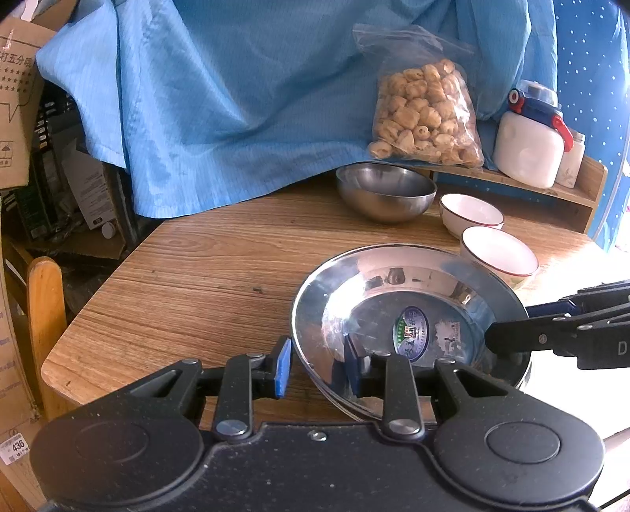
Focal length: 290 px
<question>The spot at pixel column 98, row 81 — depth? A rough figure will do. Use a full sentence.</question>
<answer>Relative to the camera, the spot at pixel column 98, row 81 sits at a depth of 18 cm.</answer>
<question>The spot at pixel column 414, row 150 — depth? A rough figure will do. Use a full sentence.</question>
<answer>Relative to the camera, the spot at pixel column 414, row 150 sits at a depth of 32 cm.</answer>
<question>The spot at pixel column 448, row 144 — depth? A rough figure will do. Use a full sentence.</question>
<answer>Relative to the camera, the spot at pixel column 448, row 144 sits at a depth of 31 cm.</answer>
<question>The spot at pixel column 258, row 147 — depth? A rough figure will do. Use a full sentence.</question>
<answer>Relative to the camera, the spot at pixel column 258, row 147 sits at a depth of 38 cm.</answer>
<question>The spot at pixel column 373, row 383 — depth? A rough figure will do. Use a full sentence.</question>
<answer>Relative to the camera, the spot at pixel column 373, row 383 sits at a depth of 10 cm.</answer>
